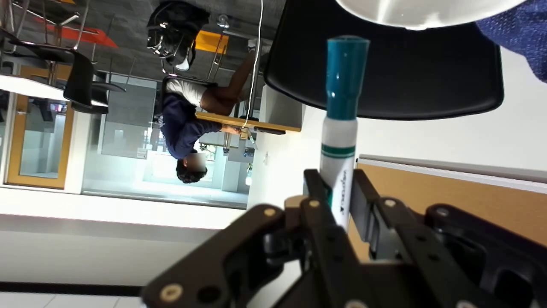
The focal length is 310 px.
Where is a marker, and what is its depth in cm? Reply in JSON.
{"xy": [348, 47], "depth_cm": 13.0}
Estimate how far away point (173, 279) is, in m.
0.086
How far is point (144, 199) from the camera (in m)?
5.432
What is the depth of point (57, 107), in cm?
514.9
